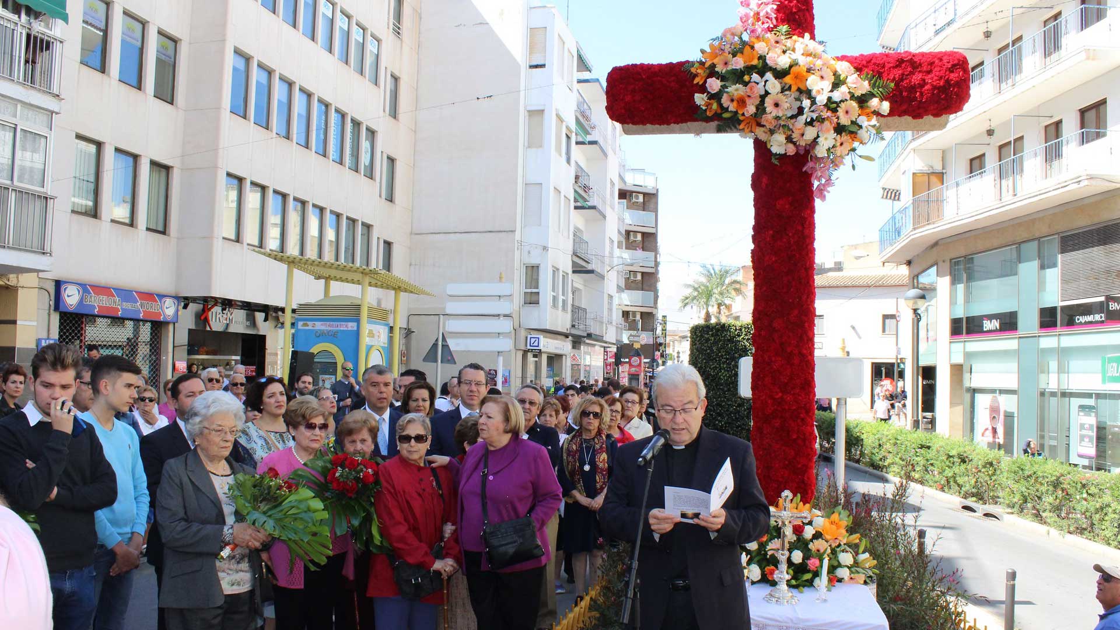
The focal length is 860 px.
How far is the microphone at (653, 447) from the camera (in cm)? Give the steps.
Edges: (667, 431), (638, 465)
True span parallel to the image plane: about 20.2 cm
Apparent span = sqrt((667 - 638)^2 + (465 - 431)^2) = 45 px
Depth = focal length * true span / apparent span = 860 * 20.2 / 45 = 386.0 cm
